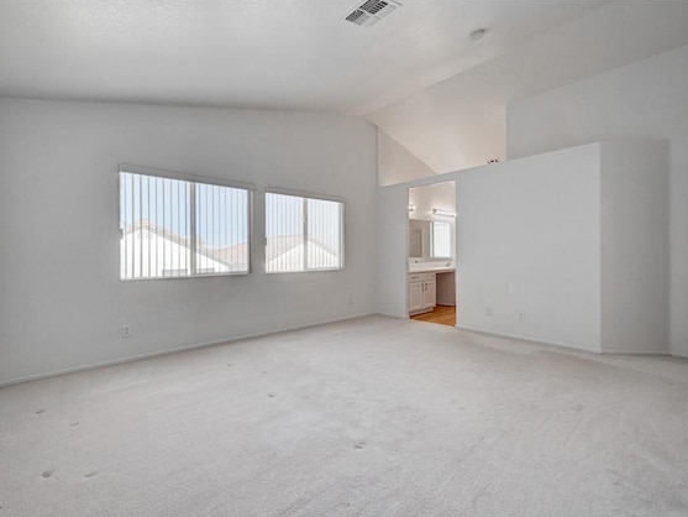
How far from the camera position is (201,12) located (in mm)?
2463

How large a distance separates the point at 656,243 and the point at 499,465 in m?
3.74

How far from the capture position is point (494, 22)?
3.60 metres

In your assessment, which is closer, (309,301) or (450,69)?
(450,69)

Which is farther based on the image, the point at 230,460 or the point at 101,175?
the point at 101,175

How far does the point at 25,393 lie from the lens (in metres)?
2.92

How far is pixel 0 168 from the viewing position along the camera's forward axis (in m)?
3.08

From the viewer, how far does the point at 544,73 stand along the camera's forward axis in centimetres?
479

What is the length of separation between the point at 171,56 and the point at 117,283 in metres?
2.31

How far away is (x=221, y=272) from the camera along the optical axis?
4.64 metres

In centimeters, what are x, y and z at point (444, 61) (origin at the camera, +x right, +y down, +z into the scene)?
(116, -230, 430)

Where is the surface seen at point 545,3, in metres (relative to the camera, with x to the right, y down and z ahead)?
(1.81, -2.30, 3.37)

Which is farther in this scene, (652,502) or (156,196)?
(156,196)

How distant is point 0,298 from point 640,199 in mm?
6606

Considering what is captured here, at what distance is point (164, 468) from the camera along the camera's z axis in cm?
194

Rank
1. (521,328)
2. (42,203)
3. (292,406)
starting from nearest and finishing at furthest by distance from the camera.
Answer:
(292,406) → (42,203) → (521,328)

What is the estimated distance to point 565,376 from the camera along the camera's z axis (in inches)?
137

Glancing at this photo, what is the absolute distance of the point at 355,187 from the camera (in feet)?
21.3

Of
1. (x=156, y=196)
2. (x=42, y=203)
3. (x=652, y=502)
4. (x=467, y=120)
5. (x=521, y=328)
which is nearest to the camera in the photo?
(x=652, y=502)

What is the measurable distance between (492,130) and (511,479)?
5364 mm

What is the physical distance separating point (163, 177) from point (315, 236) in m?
2.52

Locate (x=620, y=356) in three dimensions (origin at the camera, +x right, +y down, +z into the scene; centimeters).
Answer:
(304, 108, 417)

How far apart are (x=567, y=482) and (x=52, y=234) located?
438 cm
